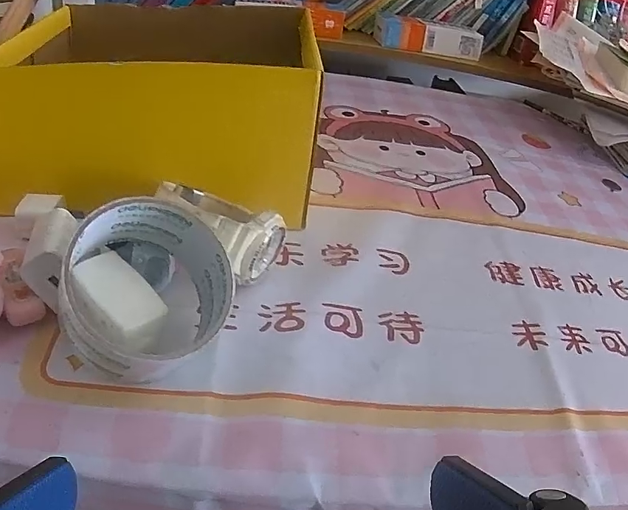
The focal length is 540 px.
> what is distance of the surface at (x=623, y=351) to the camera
33.7 centimetres.
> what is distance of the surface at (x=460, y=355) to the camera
31.1 centimetres.
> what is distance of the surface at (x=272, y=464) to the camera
23.6 centimetres.
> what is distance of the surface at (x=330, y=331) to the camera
31.1 centimetres.
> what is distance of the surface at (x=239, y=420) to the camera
25.4 centimetres.
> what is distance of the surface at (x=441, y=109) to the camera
64.4 centimetres.
